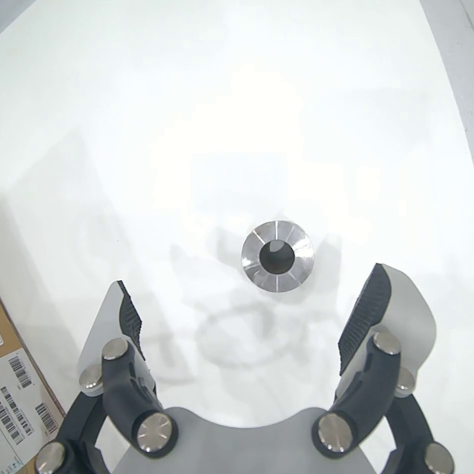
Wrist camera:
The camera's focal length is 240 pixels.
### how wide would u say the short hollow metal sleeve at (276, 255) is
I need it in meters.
0.038

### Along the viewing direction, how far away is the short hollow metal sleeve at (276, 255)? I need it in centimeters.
12.8

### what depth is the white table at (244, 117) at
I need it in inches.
6.3

